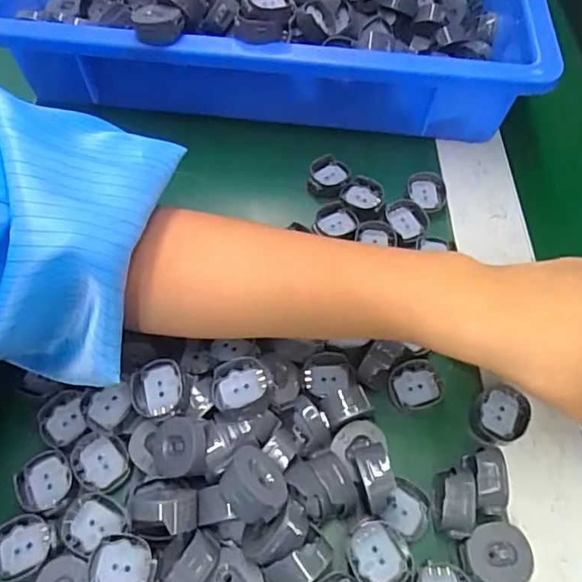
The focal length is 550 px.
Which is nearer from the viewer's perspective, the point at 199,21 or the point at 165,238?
the point at 165,238

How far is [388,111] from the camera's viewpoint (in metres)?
0.36

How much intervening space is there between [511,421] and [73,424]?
22.3 cm

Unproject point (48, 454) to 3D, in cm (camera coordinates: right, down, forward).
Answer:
(-11.9, 7.8, 27.2)

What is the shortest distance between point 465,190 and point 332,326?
0.557 ft

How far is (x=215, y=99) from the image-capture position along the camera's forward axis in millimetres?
372

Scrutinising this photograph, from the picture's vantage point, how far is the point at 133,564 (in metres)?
0.24

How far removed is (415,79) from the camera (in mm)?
322

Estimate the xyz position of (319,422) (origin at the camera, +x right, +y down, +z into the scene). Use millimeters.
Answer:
(13, 61, 267)

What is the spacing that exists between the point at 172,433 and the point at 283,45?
0.23 meters

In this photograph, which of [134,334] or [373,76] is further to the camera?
[373,76]

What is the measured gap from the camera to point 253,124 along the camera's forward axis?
0.39 m

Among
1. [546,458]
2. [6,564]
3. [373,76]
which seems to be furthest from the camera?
[373,76]

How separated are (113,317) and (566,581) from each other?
23.3 cm

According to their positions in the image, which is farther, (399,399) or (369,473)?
(399,399)

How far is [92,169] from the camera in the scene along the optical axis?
21.8 cm

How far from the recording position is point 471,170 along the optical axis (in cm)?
36.9

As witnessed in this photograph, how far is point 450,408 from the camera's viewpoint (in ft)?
0.96

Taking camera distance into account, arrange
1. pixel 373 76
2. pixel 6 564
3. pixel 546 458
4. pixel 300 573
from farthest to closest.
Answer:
pixel 373 76 > pixel 546 458 > pixel 6 564 > pixel 300 573

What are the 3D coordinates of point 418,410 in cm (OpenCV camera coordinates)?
(6.6, 6.0, 29.0)

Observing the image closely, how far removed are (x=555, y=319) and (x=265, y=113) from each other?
0.807 feet

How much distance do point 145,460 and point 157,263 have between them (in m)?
0.10

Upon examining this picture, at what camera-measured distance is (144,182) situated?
0.764 feet
